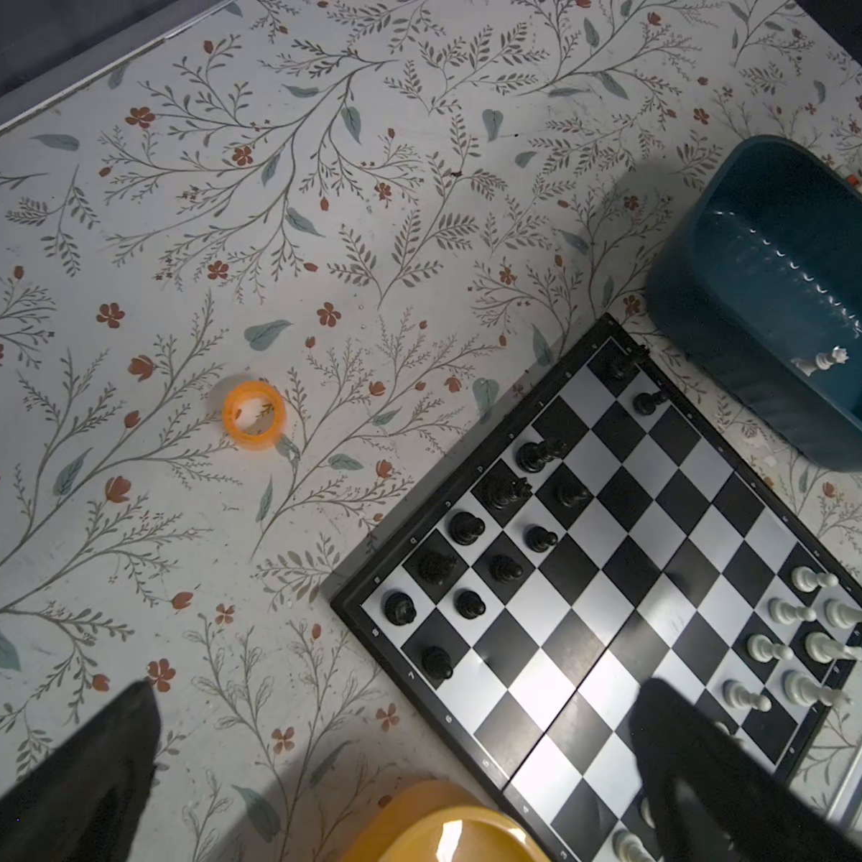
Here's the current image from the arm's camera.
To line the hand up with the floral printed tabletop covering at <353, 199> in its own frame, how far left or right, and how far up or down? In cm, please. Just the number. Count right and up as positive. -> [-2.6, 7.0]
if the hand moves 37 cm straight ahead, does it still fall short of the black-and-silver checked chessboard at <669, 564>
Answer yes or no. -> No.
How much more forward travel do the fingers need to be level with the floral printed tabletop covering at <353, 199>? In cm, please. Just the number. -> 34.1
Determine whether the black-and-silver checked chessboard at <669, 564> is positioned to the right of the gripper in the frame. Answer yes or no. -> Yes.
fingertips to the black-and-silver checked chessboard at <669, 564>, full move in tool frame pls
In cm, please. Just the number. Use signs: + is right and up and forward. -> [18.9, -13.5, 19.2]
